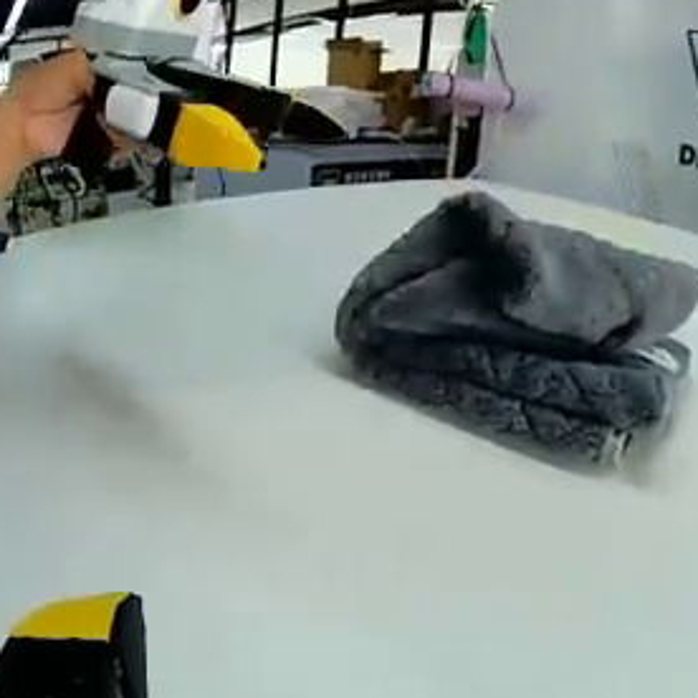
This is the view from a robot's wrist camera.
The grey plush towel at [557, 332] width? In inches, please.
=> 4.3
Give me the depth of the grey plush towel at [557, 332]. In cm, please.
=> 26.1
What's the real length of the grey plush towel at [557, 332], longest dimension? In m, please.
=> 0.184
